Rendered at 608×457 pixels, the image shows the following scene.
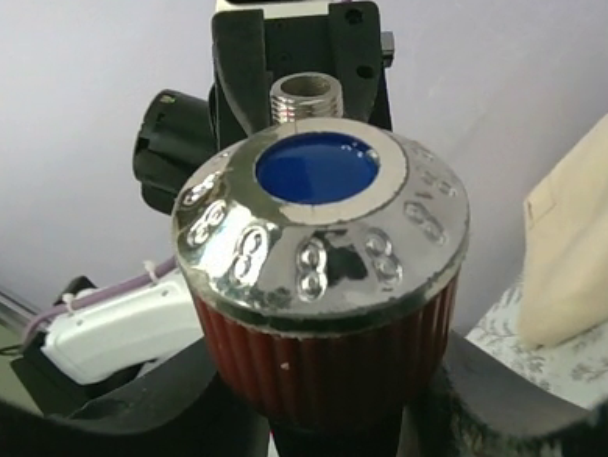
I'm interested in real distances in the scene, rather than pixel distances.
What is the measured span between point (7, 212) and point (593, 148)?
684 mm

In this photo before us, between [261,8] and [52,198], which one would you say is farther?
[52,198]

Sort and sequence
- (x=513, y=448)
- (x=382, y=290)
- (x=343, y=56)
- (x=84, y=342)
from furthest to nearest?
1. (x=84, y=342)
2. (x=343, y=56)
3. (x=382, y=290)
4. (x=513, y=448)

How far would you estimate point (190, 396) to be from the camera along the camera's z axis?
0.081 meters

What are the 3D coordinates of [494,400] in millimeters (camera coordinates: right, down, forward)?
(24, 22, 77)

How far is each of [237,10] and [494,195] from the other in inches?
22.66

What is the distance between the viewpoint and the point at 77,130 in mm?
734

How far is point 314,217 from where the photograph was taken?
7.4 centimetres

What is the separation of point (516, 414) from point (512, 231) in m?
0.738

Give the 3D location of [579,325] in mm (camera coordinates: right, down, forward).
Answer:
(254, 89, 549)

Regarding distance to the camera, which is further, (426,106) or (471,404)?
(426,106)

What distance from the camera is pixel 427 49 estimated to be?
0.708 meters

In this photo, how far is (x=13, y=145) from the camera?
73.9 cm

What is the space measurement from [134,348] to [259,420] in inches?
15.06

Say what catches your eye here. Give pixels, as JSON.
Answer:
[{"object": "red-brown water faucet", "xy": [326, 308]}]

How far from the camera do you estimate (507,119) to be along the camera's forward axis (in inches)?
28.72

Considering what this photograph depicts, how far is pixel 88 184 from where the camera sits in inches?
29.65

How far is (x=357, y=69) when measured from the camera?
23.0cm
